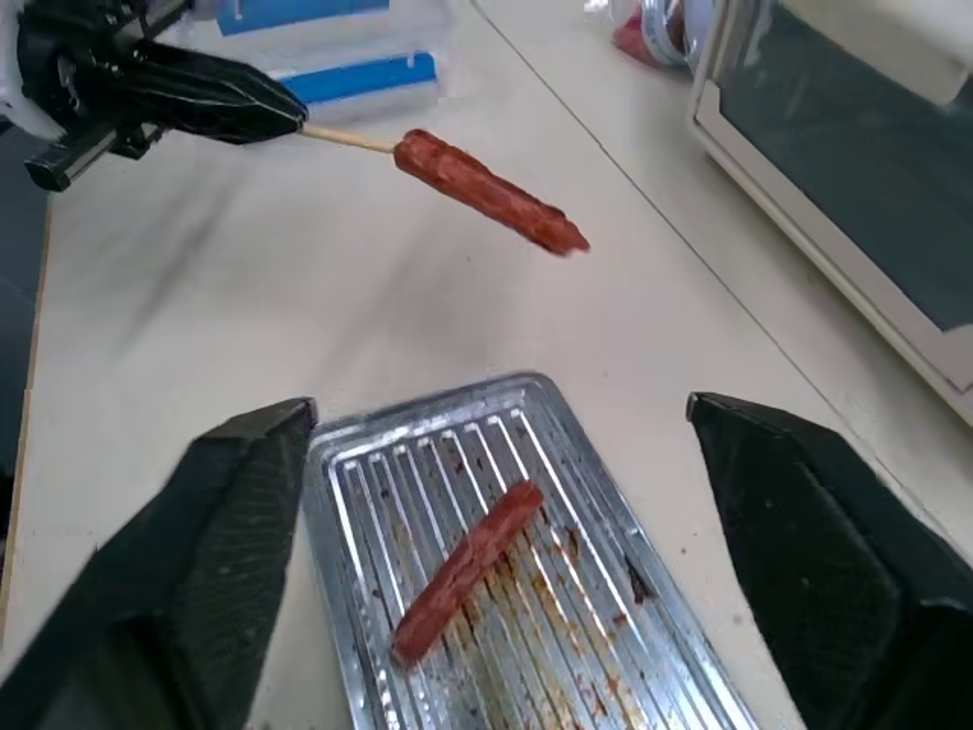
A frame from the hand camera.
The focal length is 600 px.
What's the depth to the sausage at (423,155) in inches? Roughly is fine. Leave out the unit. 10
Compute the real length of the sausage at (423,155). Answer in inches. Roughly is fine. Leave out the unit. 3
